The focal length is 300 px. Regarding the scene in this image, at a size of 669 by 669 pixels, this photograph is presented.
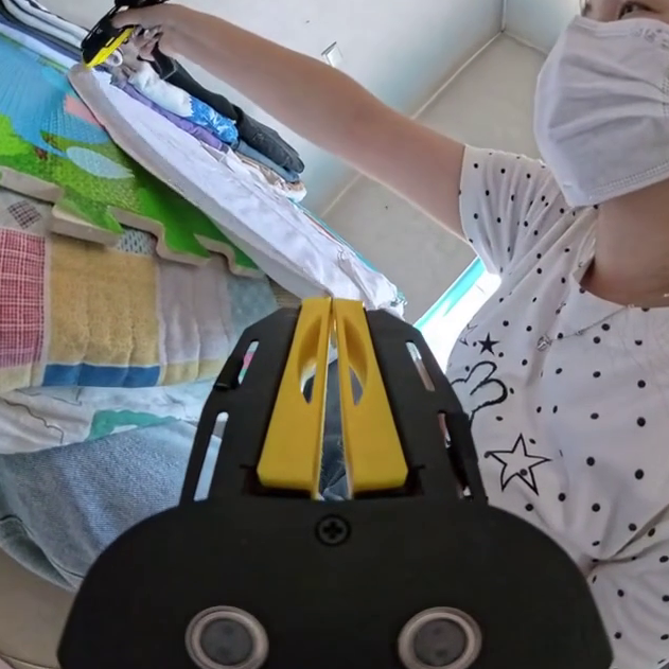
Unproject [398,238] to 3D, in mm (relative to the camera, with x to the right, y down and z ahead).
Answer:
(452, -678, 2009)

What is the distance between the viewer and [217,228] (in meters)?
0.29

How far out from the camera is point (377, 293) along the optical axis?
72.6cm

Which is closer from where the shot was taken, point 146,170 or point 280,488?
point 280,488

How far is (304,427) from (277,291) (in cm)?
30.3

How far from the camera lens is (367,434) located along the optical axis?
0.07m

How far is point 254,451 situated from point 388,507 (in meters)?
0.03

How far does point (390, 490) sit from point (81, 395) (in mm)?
212

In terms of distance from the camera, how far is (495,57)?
4.908ft

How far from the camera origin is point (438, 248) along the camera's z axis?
6.282 ft

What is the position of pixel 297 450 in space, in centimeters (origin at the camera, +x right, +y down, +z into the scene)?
(-0.9, 2.8, 7.0)

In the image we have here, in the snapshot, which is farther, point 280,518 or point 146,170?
point 146,170

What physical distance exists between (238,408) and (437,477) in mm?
53

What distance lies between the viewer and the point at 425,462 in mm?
66

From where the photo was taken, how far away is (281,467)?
0.07 metres

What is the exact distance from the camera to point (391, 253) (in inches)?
80.37

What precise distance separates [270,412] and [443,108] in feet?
8.37

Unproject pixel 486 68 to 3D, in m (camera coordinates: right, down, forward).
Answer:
(1.216, -2.062, 1.553)

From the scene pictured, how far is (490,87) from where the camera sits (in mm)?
1582

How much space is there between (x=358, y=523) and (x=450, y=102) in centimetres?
260.9
